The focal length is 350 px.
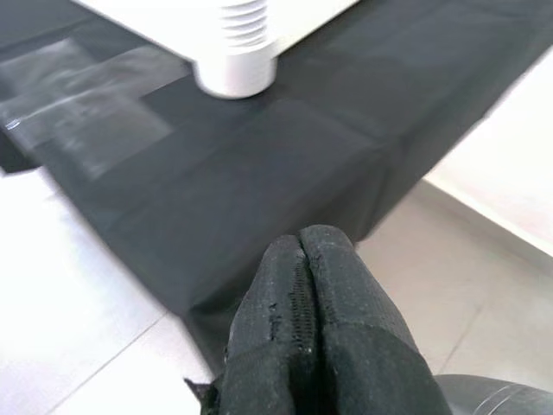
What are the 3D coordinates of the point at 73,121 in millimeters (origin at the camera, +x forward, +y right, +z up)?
(237, -140, 60)

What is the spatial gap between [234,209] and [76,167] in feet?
0.346

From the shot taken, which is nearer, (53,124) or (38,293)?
(53,124)

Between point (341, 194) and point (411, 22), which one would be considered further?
point (411, 22)

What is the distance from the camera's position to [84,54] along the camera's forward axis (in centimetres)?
27.7

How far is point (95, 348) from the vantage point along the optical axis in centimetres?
80.0

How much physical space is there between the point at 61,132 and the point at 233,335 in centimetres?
22.7

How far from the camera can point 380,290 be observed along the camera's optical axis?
0.226 ft

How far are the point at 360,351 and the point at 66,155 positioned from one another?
0.228 meters

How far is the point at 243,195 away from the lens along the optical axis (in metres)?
0.199

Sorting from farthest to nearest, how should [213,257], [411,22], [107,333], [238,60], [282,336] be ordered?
[107,333]
[411,22]
[238,60]
[213,257]
[282,336]

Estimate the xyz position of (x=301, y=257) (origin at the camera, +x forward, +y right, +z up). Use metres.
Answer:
(0.077, 0.005, -0.011)

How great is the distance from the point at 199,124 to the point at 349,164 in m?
0.102

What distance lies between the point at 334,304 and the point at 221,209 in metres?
0.138

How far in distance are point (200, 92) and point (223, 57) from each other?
0.111 feet

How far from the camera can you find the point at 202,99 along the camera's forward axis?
0.245 metres

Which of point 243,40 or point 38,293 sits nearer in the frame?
point 243,40

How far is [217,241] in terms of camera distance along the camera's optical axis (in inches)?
7.25

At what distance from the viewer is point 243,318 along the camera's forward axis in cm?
6.7

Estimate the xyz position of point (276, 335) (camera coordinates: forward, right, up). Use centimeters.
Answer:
(6.0, 0.0, -2.2)

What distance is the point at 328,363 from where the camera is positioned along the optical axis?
2.37 inches

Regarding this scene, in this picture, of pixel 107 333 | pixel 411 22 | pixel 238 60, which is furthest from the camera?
pixel 107 333

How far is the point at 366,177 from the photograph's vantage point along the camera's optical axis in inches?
9.22
